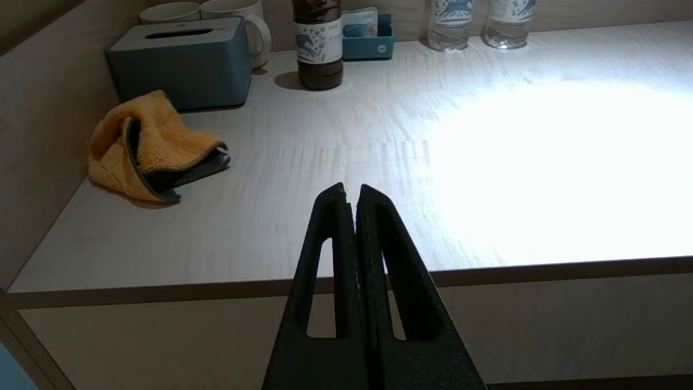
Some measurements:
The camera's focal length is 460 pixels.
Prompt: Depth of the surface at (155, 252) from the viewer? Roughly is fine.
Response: About 39 cm from the camera.

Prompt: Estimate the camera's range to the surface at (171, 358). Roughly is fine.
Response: Depth: 41 cm.

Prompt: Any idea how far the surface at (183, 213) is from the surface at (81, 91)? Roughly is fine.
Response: I'd say 20 cm.

